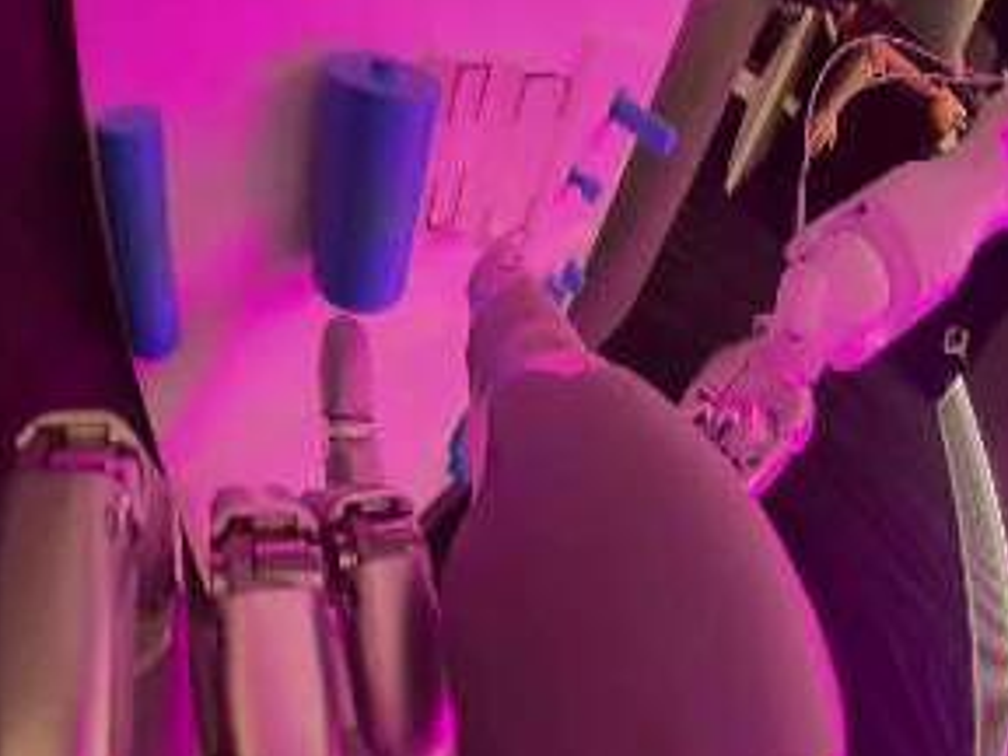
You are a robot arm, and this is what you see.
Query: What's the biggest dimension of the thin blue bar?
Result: I make the thin blue bar about 2.1 in.
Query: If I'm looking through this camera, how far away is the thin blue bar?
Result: About 3.4 in from the camera.
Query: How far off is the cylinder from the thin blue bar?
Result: 2.4 in
